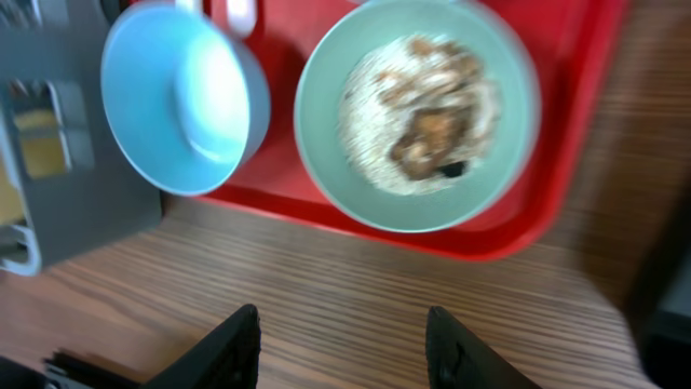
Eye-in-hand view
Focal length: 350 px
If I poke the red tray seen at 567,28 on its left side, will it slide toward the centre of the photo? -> no
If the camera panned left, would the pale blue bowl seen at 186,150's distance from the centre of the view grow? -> no
